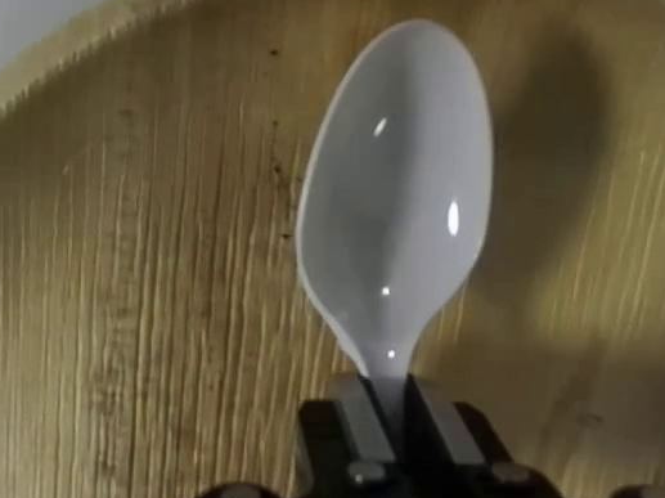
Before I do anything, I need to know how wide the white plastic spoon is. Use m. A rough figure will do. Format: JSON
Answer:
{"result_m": 0.04}
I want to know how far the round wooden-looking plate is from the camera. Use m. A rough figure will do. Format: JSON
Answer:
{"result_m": 0.20}
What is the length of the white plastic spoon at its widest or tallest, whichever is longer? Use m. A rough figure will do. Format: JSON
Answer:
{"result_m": 0.06}
